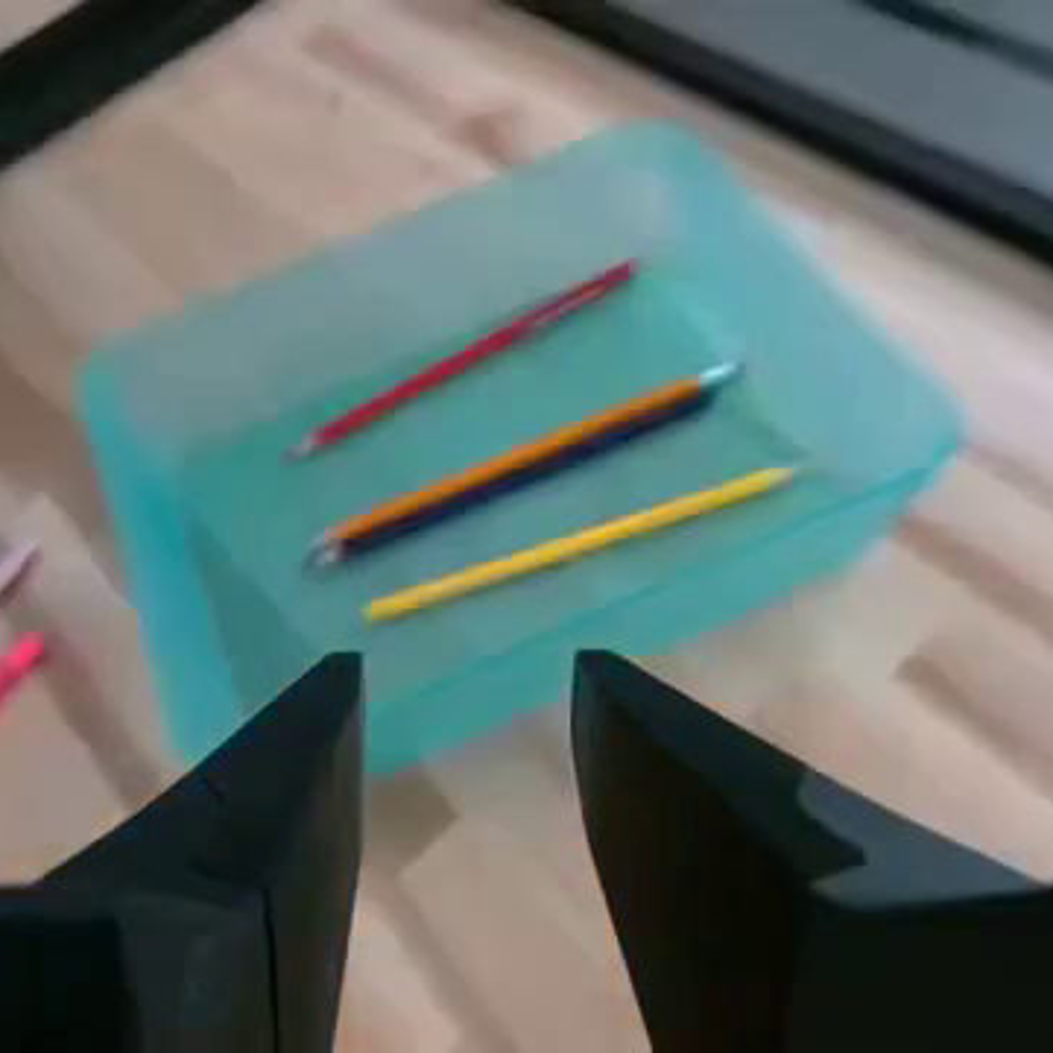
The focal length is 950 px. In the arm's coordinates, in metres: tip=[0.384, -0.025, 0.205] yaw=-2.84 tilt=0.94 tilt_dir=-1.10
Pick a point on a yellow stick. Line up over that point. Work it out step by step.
Yellow stick: at (551, 554)
Going straight down, the gripper lands at: (584, 963)
Error right in the image ~ 0.002 m
Error up in the image ~ 0.141 m
Image right, in the arm's axes = (cos(yaw), sin(yaw)) = (cos(-2.84), sin(-2.84)) = (-0.955, -0.297)
Image up, in the arm's axes = (-sin(yaw), cos(yaw)) = (0.297, -0.955)
Move = error right * image right + error up * image up = 0.002 * (-0.955, -0.297) + 0.141 * (0.297, -0.955) = (0.040, -0.135) m
New position = tip + move = (0.384, -0.025) + (0.040, -0.135) = (0.424, -0.160) m
Distance to move = sqrt(0.040**2 + (-0.135)**2) = 0.141 m
Lined up to begin with (within 0.02 m)? 0.141 >= 0.02, so no
